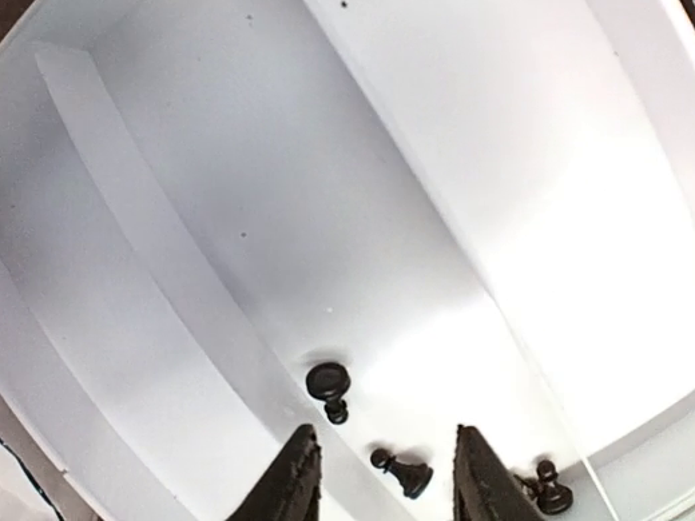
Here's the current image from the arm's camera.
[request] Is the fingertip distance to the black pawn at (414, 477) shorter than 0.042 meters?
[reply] no
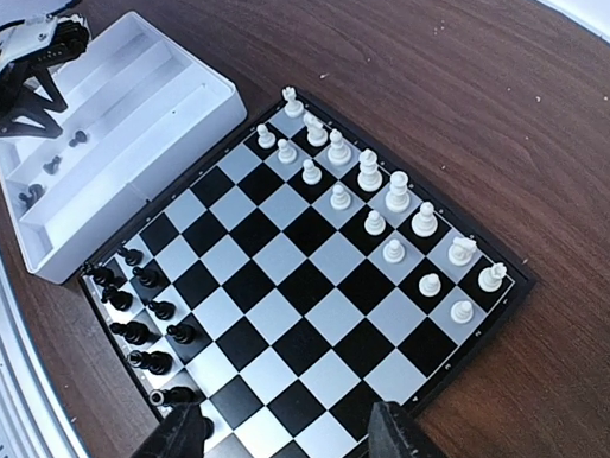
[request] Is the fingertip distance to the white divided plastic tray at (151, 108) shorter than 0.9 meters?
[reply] yes
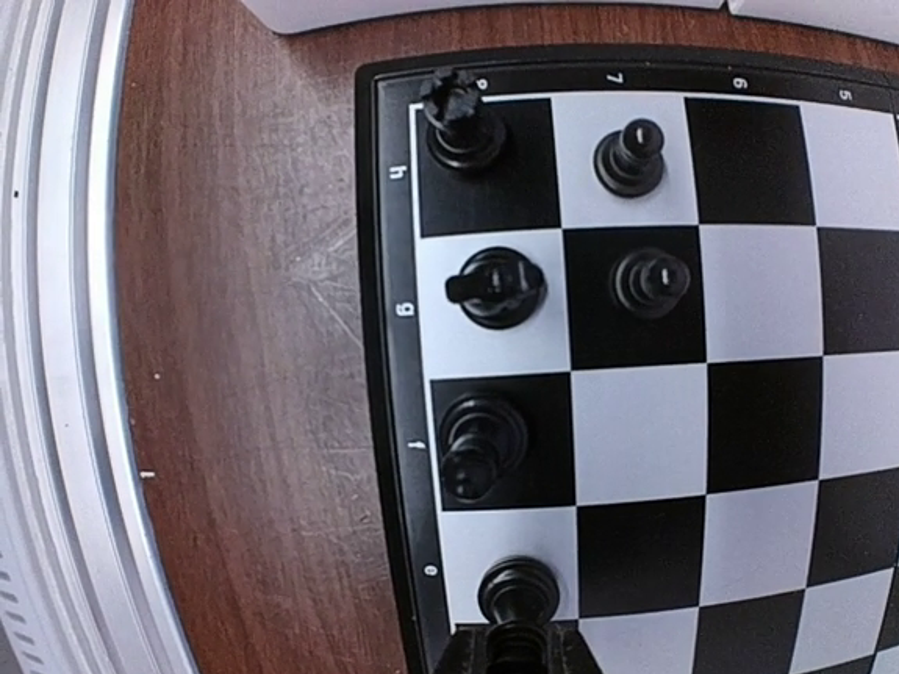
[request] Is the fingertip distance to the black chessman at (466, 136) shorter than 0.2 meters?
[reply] yes
